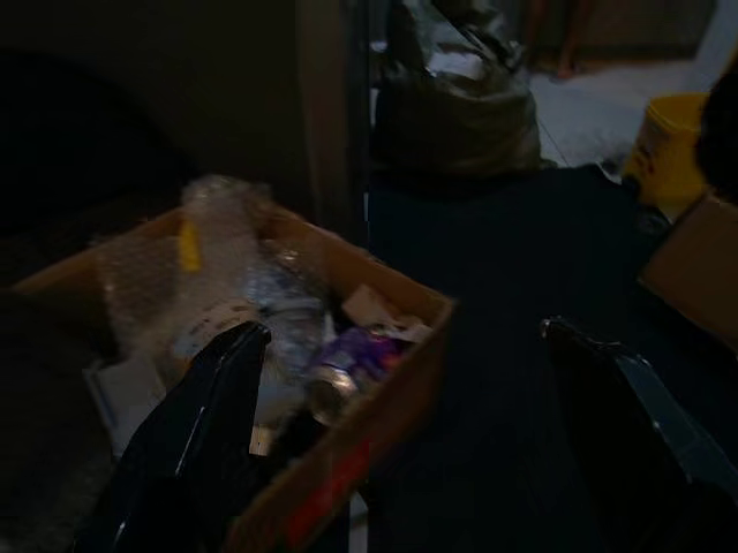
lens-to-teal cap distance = not visible
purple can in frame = yes
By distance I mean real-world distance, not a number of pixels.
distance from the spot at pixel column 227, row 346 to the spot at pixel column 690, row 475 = 0.078 m
